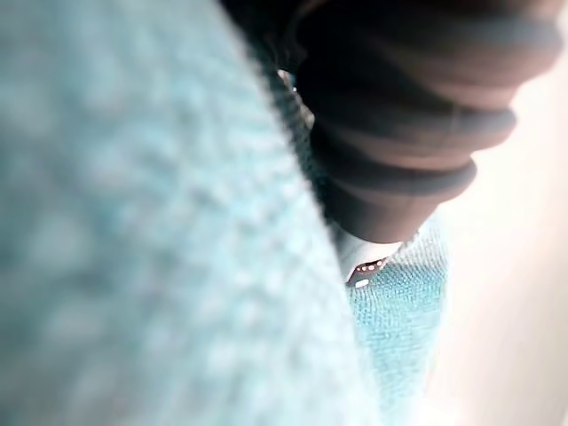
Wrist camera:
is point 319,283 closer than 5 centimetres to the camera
No.
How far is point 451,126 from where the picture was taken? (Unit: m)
Approx. 0.083 metres.
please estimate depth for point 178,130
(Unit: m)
Approx. 0.077 metres.
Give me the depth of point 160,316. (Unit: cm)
Approx. 9.1 centimetres.
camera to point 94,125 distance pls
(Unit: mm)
Approx. 84 millimetres.
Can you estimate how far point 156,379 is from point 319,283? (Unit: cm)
Approx. 6.4 centimetres.
